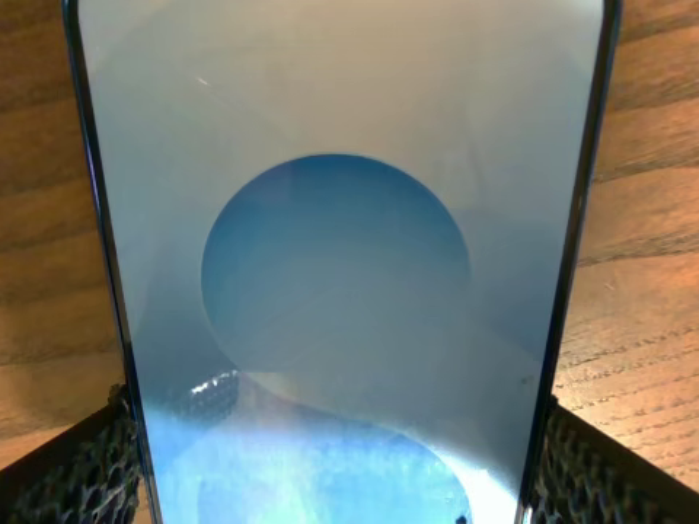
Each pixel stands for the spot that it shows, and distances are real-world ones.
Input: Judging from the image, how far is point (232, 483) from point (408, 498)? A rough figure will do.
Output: They're about 35 mm apart.
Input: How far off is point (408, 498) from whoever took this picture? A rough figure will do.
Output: Approximately 93 mm.
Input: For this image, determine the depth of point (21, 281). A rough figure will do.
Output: Roughly 85 mm.
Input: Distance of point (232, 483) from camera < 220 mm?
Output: yes
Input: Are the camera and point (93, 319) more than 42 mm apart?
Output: yes
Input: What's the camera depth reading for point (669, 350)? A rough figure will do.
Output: About 92 mm from the camera.
